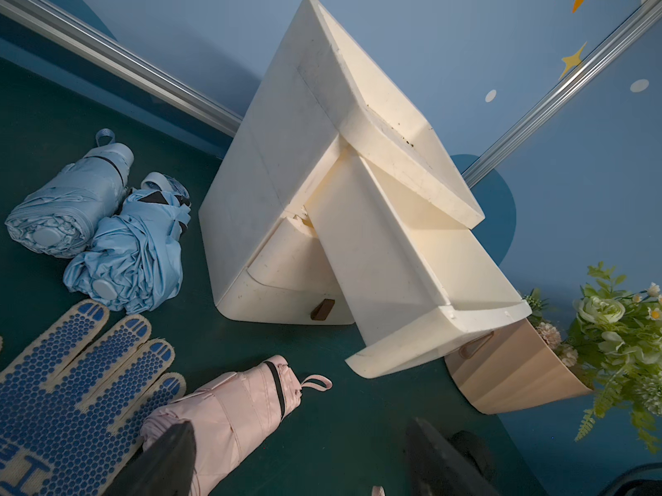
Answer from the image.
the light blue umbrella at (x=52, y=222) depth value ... 22.4 cm.
